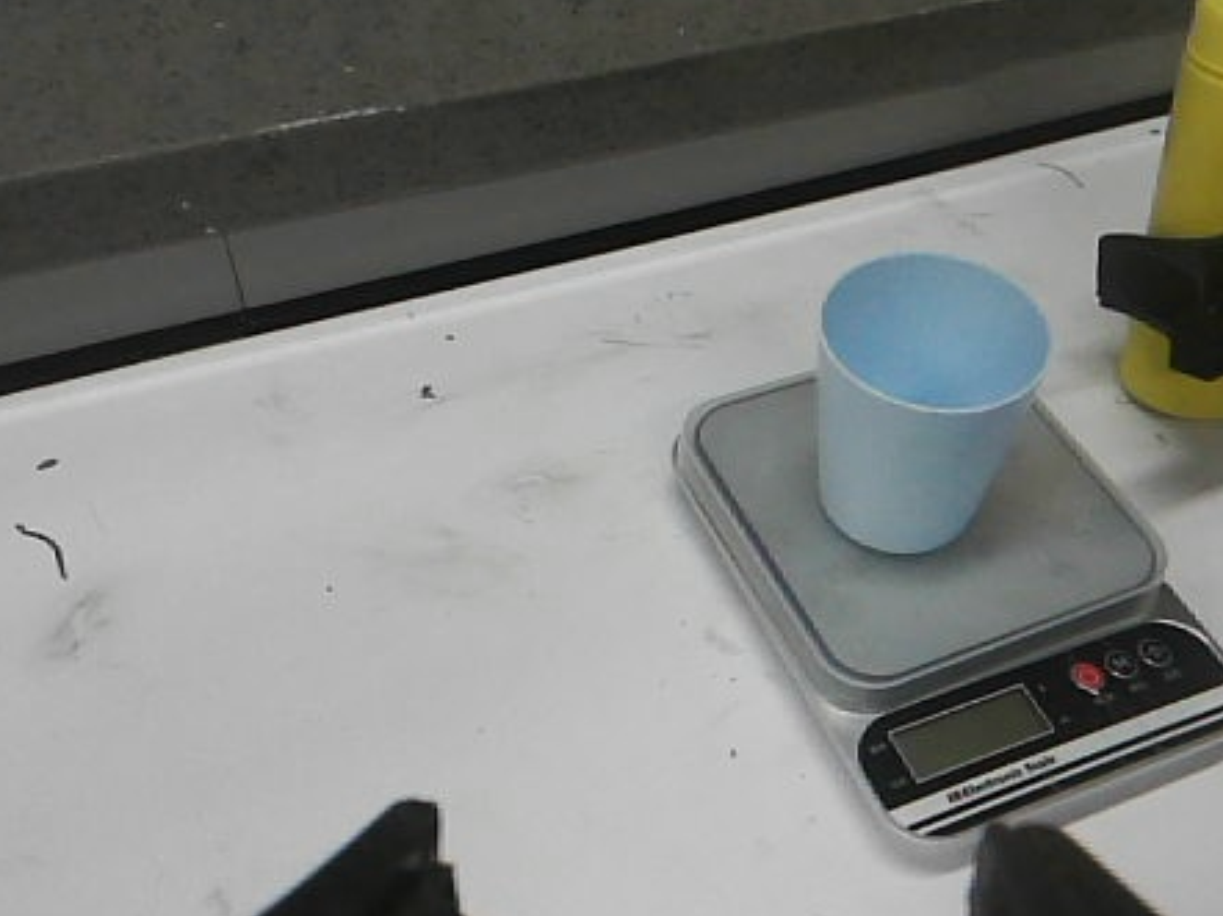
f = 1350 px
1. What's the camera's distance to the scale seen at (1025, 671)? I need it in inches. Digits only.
18.6
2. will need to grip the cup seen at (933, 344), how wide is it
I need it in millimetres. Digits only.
65
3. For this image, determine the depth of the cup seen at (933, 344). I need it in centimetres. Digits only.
47.0
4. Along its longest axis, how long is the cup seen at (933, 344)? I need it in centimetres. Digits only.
10.0
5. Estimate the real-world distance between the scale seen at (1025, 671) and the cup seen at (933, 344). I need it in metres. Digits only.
0.118
